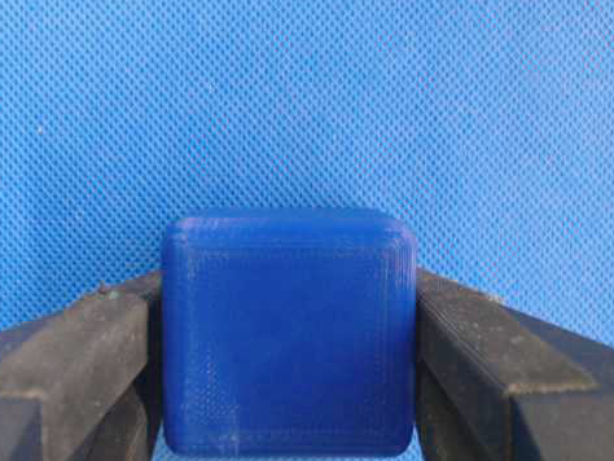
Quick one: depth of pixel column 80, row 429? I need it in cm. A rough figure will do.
11 cm

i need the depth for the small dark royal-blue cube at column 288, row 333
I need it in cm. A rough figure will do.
13 cm

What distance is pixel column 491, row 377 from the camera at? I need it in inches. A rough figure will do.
4 in

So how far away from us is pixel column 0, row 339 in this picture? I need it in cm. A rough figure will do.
11 cm

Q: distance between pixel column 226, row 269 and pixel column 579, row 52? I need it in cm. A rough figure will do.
9 cm

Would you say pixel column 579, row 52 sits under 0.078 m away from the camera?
nope

